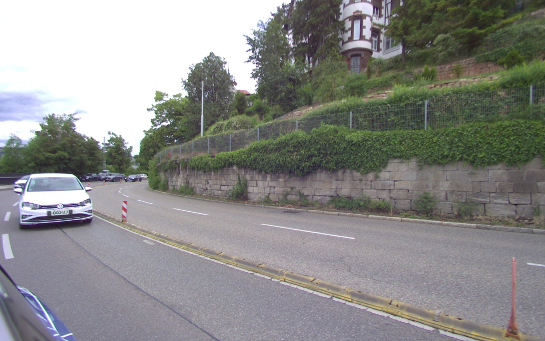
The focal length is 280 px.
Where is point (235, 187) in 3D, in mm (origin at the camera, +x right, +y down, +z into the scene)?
(-1731, 921, 14790)

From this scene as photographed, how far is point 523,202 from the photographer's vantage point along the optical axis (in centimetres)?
738

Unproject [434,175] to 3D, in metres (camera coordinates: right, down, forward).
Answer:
(5.10, 0.17, 8.71)

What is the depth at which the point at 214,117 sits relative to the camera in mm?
31192

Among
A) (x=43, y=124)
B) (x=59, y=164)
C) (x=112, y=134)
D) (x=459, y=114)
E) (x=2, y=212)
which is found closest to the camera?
(x=459, y=114)

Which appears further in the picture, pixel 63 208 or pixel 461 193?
pixel 63 208

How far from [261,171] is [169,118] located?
116ft

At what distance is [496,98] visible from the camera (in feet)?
27.4

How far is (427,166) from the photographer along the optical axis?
29.1 ft

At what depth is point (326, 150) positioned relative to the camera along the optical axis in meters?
10.8

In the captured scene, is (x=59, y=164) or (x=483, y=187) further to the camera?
(x=59, y=164)

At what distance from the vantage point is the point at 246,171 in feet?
48.3

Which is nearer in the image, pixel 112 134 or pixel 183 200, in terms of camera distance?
pixel 183 200

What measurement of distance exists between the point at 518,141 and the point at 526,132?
28 centimetres

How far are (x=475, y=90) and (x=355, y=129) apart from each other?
379 centimetres

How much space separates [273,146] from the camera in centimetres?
1294

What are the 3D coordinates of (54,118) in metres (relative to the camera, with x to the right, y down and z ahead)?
(-41.28, -9.53, 54.64)

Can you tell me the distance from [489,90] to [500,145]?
182 cm

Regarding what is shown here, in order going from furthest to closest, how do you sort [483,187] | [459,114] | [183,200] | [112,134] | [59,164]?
[112,134]
[59,164]
[183,200]
[459,114]
[483,187]

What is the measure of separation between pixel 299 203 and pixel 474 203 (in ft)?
19.8

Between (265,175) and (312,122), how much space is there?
335cm

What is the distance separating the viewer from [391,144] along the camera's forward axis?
31.2ft

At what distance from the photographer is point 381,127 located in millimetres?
10740
